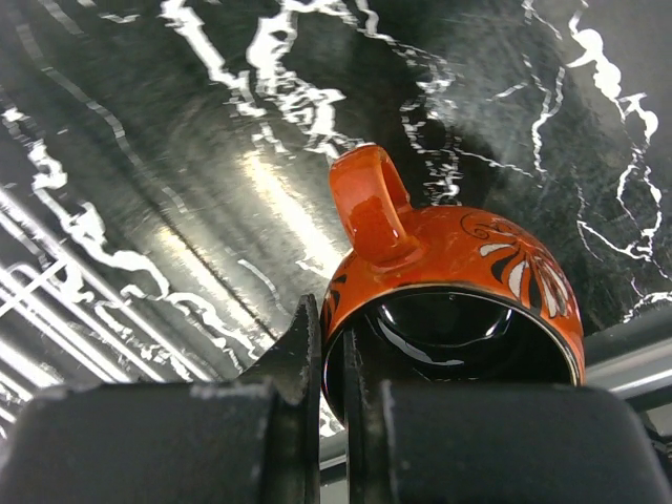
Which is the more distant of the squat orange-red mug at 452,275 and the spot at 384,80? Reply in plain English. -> Of the squat orange-red mug at 452,275 and the spot at 384,80, the more remote from the camera is the spot at 384,80.
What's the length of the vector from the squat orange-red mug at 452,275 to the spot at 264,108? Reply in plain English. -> Measured point to point, the squat orange-red mug at 452,275 and the spot at 264,108 are 12.0 cm apart.
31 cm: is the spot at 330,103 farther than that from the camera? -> no
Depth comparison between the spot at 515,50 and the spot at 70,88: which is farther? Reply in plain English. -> Between the spot at 515,50 and the spot at 70,88, the greater distance from the camera belongs to the spot at 70,88.
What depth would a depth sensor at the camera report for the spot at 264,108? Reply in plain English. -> The picture puts the spot at 264,108 at a depth of 18.0 cm.
